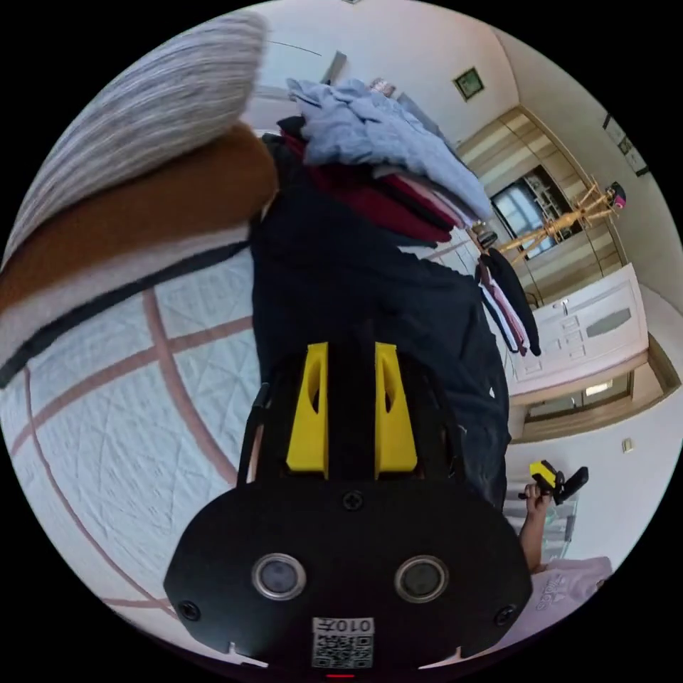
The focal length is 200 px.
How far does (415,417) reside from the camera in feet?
0.250

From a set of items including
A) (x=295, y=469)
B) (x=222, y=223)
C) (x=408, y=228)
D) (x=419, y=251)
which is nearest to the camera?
(x=295, y=469)

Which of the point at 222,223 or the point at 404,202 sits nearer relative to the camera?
the point at 222,223

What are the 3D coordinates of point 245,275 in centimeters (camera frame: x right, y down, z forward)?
(-9.2, -6.9, 16.8)

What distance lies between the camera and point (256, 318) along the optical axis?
0.510 feet

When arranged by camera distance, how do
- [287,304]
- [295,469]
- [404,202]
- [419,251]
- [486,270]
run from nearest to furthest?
[295,469], [287,304], [404,202], [419,251], [486,270]

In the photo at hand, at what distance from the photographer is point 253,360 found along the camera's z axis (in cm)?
15.2

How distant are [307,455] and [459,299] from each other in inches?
16.47

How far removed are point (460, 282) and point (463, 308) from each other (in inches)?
3.61

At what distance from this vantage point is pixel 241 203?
109 millimetres

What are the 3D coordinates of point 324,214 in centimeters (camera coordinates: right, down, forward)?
(-1.9, -13.6, 17.6)

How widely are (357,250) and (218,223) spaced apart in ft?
0.493

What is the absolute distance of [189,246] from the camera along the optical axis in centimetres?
11.4

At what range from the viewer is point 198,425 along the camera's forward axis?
4.53 inches

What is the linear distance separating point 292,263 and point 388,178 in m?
0.138

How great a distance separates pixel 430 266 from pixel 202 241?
0.388 meters

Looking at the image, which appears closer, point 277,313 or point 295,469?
point 295,469

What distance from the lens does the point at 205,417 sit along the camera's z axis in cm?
11.9

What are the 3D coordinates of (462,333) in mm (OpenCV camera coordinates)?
(225, -29, 339)

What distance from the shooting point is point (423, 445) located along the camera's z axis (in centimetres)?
6.6

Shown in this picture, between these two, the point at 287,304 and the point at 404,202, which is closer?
the point at 287,304

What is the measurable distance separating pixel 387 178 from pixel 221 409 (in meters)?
0.265

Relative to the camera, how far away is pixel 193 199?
80 millimetres
